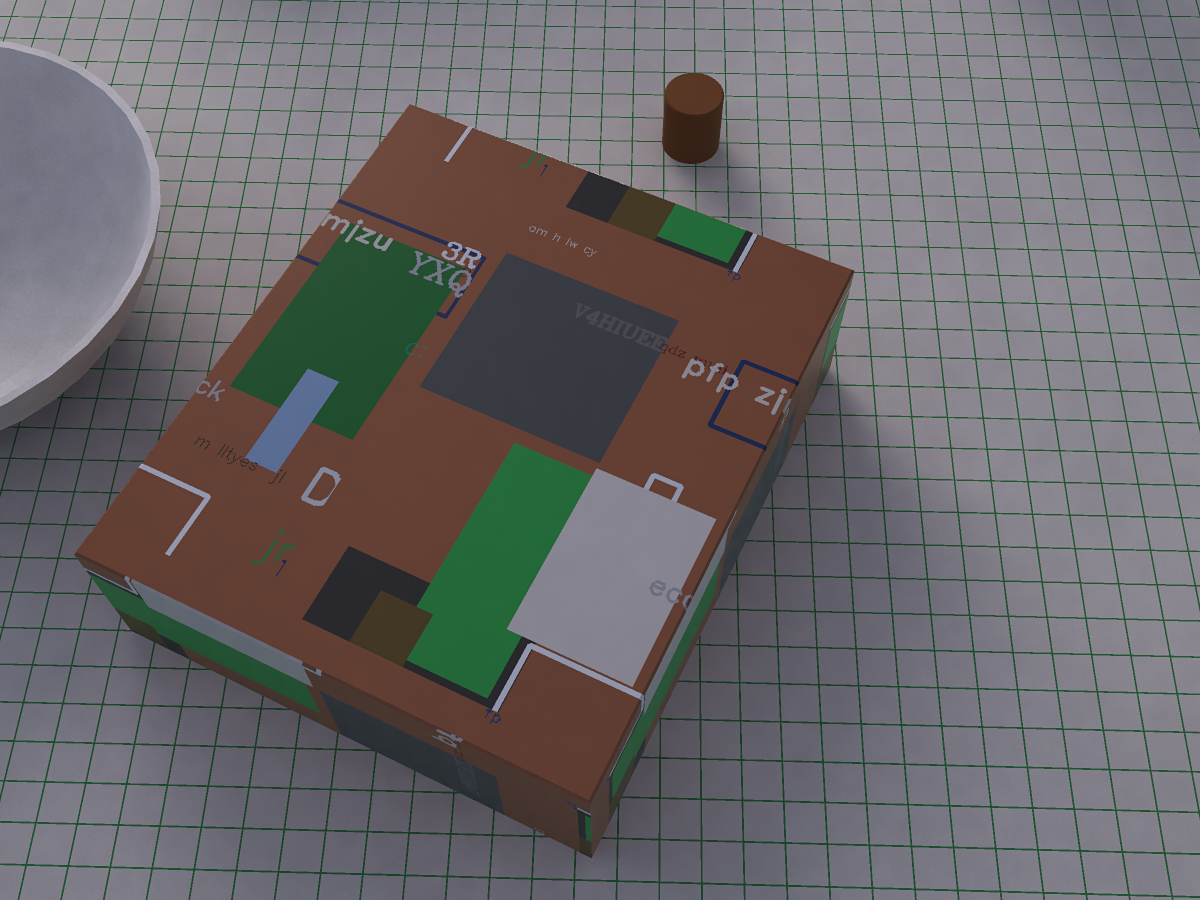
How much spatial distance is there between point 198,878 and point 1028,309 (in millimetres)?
352

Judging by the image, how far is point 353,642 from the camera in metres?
0.40

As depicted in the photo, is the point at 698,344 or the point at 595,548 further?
the point at 698,344

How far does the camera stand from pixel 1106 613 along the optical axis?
0.47m

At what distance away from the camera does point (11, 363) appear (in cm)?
51.3

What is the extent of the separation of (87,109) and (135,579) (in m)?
0.20

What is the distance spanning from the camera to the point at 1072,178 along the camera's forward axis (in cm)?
56.1

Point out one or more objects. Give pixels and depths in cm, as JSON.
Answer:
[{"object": "box", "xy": [479, 468], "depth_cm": 42.7}]

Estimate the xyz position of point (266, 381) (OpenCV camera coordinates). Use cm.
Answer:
(-10.5, -2.2, 44.3)

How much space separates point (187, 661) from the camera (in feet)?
1.51

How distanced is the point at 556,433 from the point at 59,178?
0.791ft

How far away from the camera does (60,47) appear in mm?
598

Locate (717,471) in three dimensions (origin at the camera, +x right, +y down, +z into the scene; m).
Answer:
(0.036, 0.007, 0.426)

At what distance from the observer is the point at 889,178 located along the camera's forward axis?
0.56m

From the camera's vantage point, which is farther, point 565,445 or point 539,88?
point 539,88

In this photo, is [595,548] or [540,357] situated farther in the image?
[540,357]

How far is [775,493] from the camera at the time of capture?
49.0 cm

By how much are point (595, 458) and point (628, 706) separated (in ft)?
0.26
